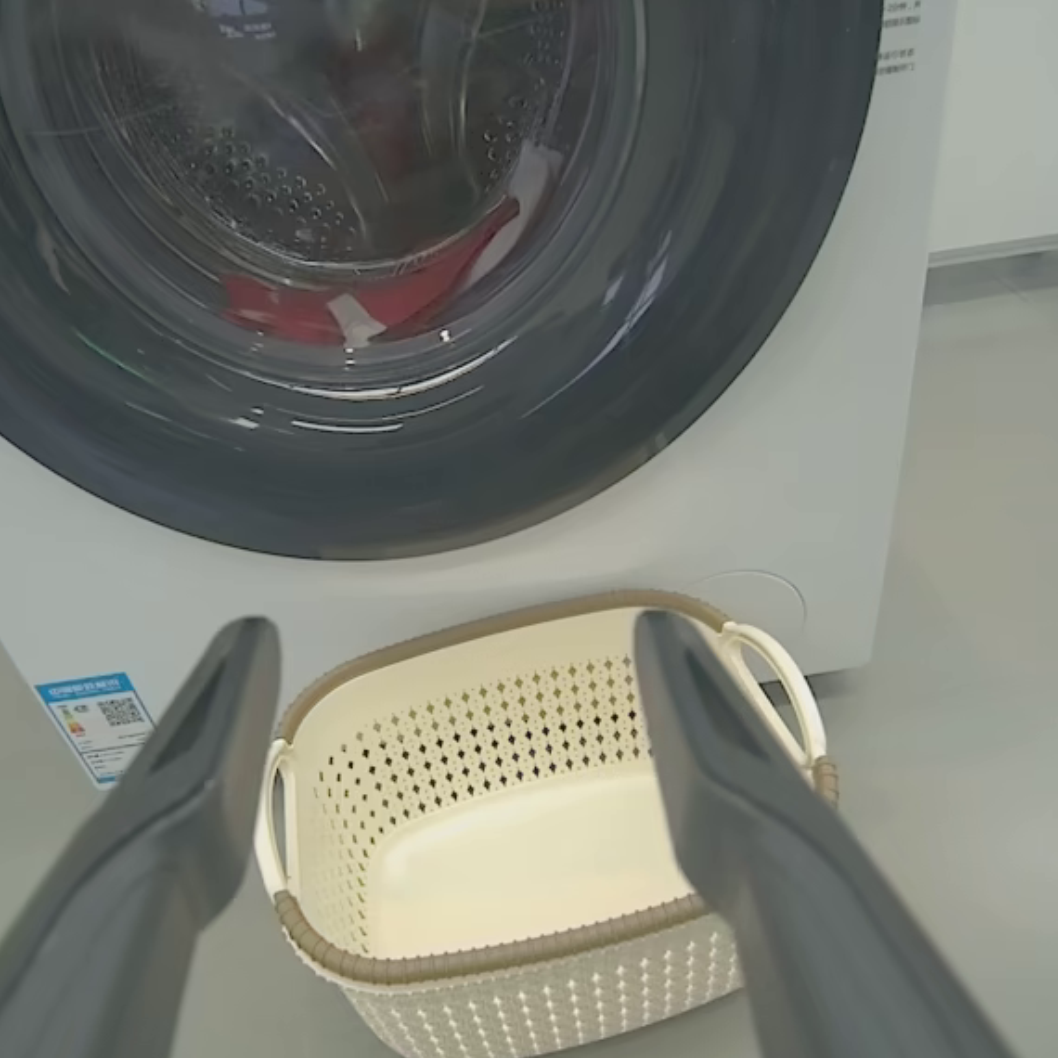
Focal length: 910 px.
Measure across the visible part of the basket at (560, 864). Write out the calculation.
Physical span ~ 23.3 cm
Endpoints: (489, 620), (610, 1036)
Span in the image = sqrt((610 - 489)**2 + (1036 - 620)**2) = 433 px
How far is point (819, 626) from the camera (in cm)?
59.8
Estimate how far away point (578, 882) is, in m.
0.545
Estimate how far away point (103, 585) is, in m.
0.555
